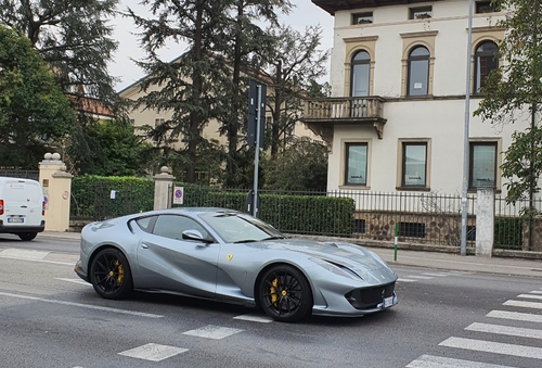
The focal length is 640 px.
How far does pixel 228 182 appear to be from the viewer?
36.1 meters

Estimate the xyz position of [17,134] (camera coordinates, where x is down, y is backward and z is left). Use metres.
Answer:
(-2.73, -35.16, 13.84)

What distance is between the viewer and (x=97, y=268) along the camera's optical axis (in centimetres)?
904

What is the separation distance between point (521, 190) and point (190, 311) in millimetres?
15505

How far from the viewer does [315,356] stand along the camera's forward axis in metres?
6.06

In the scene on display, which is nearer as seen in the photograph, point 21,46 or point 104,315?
point 104,315

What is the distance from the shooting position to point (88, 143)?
39.9 meters

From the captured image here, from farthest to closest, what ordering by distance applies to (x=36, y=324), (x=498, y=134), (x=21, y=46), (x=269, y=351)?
1. (x=21, y=46)
2. (x=498, y=134)
3. (x=36, y=324)
4. (x=269, y=351)

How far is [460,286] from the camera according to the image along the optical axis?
1143 cm

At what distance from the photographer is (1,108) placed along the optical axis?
2996 centimetres

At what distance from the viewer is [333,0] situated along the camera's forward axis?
1160 inches

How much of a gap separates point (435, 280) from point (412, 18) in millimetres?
19084

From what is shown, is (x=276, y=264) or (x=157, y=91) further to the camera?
(x=157, y=91)

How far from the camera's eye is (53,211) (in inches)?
1004

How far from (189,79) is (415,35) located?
15.5 metres

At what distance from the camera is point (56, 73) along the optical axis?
39613mm

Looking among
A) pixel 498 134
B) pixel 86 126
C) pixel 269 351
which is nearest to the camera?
pixel 269 351

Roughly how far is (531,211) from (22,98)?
24293mm

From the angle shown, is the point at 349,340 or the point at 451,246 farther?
the point at 451,246

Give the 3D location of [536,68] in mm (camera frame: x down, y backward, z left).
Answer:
(-3543, -19564, -8172)

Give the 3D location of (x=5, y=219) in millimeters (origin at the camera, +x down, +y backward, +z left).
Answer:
(1000, -18016, 7413)

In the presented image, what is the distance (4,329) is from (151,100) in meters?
27.9

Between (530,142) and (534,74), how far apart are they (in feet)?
7.13
